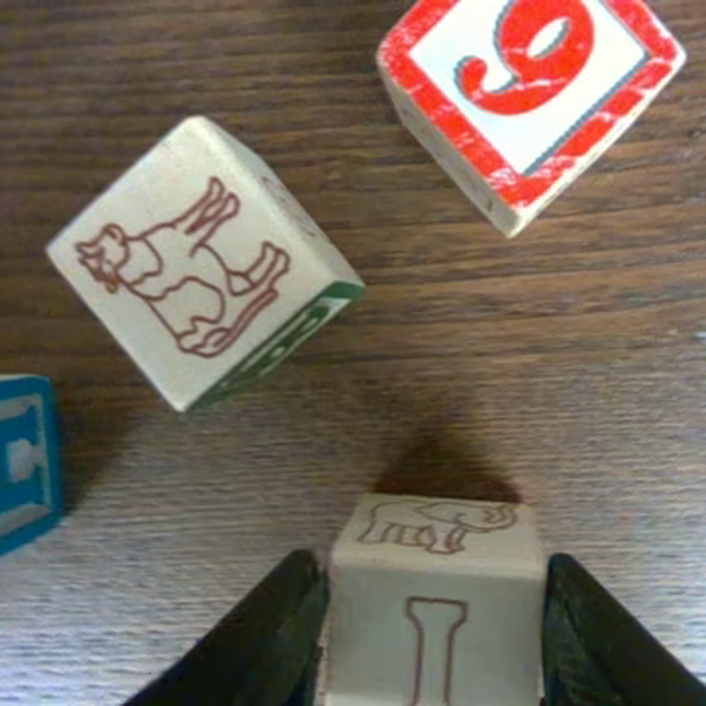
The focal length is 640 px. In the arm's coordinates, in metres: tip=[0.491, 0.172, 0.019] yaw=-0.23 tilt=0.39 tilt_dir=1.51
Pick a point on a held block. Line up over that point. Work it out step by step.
Held block: pixel (434, 591)
Going straight down, the gripper lands at: (426, 584)
Offset right in the picture ≈ 0.001 m
Offset up in the picture ≈ 0.002 m
Picture right, in the arm's axes = (cos(yaw), sin(yaw)) = (cos(-0.23), sin(-0.23)) = (0.974, -0.228)
Picture up, in the arm's axes = (-sin(yaw), cos(yaw)) = (0.228, 0.974)
Move = offset right × picture right + offset up × picture up = 0.001 × (0.974, -0.228) + 0.002 × (0.228, 0.974) = (0.001, 0.002) m
Goal = tip + move = (0.491, 0.172) + (0.001, 0.002) = (0.492, 0.174) m
Length of the move = √(0.001² + 0.002²) = 0.002 m
Lined up before moving (within 0.02 m)? 0.002 < 0.02, so yes
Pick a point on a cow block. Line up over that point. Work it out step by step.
Cow block: pixel (202, 259)
Going straight down, the gripper lands at: (426, 584)
Offset right in the picture ≈ -0.032 m
Offset up in the picture ≈ 0.047 m
Picture right, in the arm's axes = (cos(yaw), sin(yaw)) = (cos(-0.23), sin(-0.23)) = (0.974, -0.228)
Picture up, in the arm's axes = (-sin(yaw), cos(yaw)) = (0.228, 0.974)
Move = offset right × picture right + offset up × picture up = -0.032 × (0.974, -0.228) + 0.047 × (0.228, 0.974) = (-0.020, 0.053) m
Goal = tip + move = (0.491, 0.172) + (-0.020, 0.053) = (0.471, 0.225) m
Length of the move = √((-0.020)² + 0.053²) = 0.057 m
Lined up before moving (within 0.02 m)? 0.057 ≥ 0.02, so no
